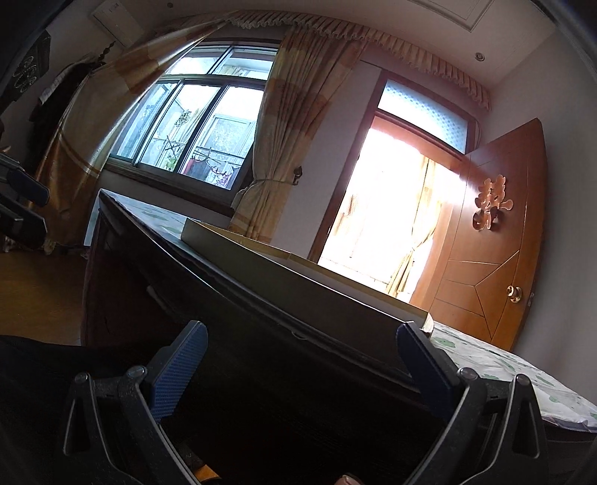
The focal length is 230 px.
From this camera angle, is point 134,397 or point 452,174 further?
point 452,174

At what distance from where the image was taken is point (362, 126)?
1.33 m

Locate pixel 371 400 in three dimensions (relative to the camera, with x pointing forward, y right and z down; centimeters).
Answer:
(10.4, 3.8, 7.9)

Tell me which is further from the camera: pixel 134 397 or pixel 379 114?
pixel 379 114

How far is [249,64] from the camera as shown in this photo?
155.9cm

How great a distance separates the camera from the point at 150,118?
1.54 meters

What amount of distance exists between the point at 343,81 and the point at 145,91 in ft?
5.48

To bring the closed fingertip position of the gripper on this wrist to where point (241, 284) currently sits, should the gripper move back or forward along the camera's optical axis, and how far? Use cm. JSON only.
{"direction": "forward", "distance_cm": 5.7}

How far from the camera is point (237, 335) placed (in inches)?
5.83

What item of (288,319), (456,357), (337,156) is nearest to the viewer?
(288,319)

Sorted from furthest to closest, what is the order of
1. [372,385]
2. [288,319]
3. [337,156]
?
1. [337,156]
2. [288,319]
3. [372,385]

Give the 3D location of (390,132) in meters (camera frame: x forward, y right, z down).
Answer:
(1.467, 0.680, -0.951)

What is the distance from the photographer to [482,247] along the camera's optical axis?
898 mm

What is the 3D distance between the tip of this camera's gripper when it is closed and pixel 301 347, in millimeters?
18

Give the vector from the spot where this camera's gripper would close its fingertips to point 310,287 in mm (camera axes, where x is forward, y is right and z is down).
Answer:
(29, 6, -15)

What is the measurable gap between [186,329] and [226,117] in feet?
6.26

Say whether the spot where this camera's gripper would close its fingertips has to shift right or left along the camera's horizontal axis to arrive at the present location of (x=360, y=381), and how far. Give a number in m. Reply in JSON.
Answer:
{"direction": "right", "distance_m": 0.032}

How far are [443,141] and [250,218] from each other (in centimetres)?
151.4

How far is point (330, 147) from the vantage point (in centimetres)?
133.8

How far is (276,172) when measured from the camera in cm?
128.9

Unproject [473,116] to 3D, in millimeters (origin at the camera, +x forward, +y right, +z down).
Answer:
(1294, 1521, -1238)

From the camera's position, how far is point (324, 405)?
0.12 m

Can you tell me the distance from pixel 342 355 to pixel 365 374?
0.060ft

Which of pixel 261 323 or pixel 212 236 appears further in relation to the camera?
pixel 212 236

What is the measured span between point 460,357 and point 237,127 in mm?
1850

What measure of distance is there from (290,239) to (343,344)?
125.1cm

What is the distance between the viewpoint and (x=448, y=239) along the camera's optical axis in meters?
1.26
